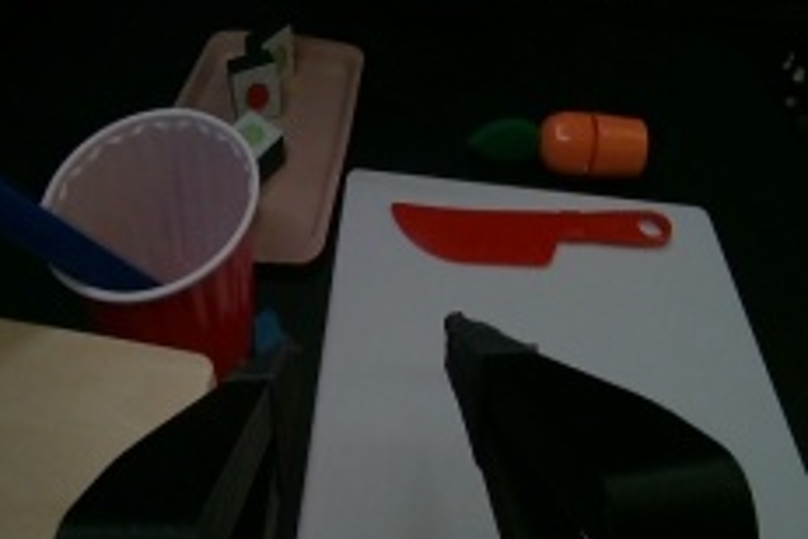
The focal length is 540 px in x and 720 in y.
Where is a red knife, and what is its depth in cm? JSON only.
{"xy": [526, 232], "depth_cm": 36.1}
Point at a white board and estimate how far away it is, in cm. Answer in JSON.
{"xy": [631, 369], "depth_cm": 30.5}
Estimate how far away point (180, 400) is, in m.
0.178
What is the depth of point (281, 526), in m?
0.259
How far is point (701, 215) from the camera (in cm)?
37.6
